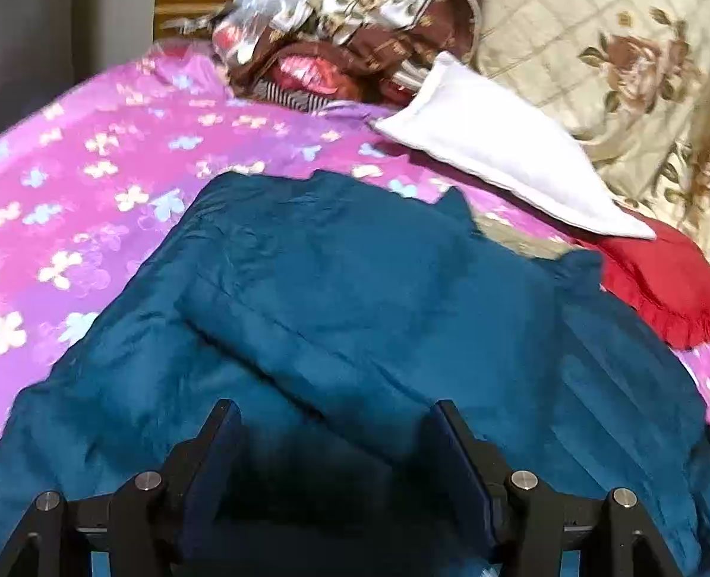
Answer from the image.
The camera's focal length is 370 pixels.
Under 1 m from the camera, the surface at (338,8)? yes
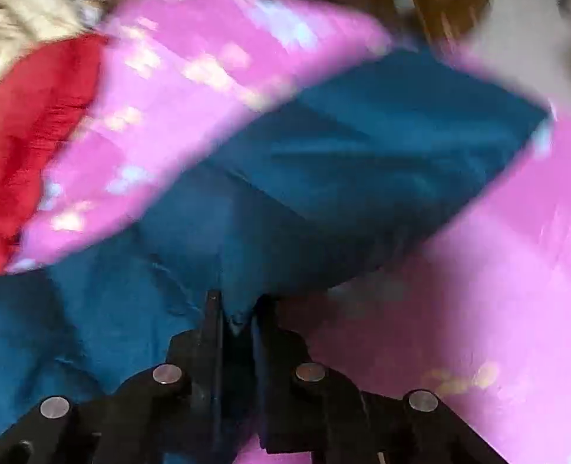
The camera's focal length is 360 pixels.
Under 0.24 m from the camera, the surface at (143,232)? yes
